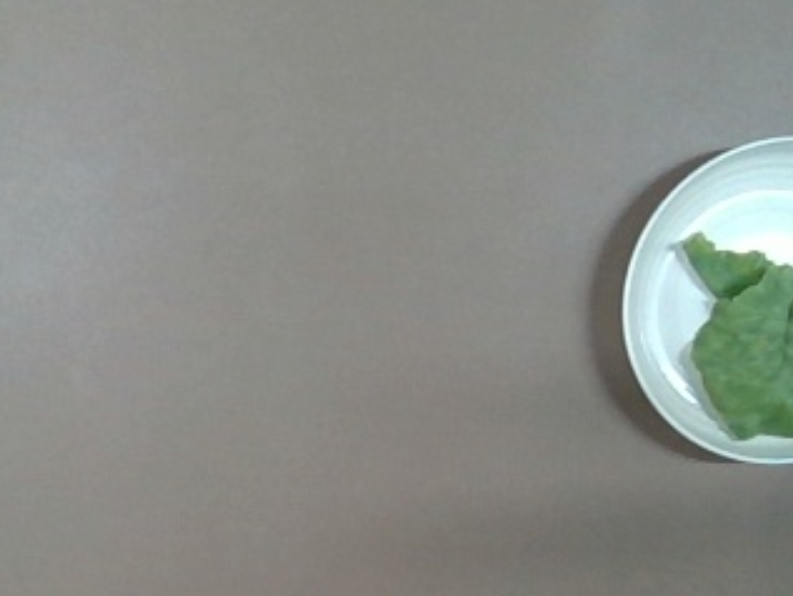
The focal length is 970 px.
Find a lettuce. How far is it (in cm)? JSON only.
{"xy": [769, 344], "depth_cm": 58.8}
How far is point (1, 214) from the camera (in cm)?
60.5
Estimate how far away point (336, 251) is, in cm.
60.6
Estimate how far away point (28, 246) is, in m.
0.607
